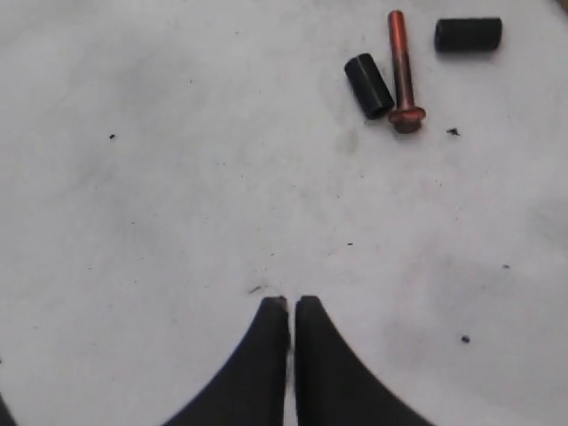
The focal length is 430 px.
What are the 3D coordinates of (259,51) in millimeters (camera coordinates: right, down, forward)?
(-18, -90, 274)

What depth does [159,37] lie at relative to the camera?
283 mm

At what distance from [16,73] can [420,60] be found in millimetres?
261

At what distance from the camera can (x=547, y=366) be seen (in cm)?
23.8

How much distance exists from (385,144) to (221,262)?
0.121 metres

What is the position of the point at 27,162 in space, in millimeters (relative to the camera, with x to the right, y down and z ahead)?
(-167, -20, 282)

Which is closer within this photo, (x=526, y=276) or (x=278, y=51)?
(x=526, y=276)

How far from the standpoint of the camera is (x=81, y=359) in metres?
0.264

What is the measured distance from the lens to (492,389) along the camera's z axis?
9.43 inches

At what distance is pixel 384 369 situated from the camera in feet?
0.804

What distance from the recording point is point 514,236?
0.247 meters

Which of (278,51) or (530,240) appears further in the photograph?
(278,51)

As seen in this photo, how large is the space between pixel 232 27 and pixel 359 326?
19.9cm

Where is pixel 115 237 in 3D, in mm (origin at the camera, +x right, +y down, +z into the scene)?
(-107, 27, 270)

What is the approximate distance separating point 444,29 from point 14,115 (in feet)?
0.898

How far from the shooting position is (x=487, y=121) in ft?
0.839

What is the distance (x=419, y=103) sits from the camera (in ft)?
0.856

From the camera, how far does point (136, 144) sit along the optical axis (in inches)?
10.86

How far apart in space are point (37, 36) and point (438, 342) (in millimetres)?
316

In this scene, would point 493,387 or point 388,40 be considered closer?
point 493,387

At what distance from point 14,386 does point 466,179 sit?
11.73 inches
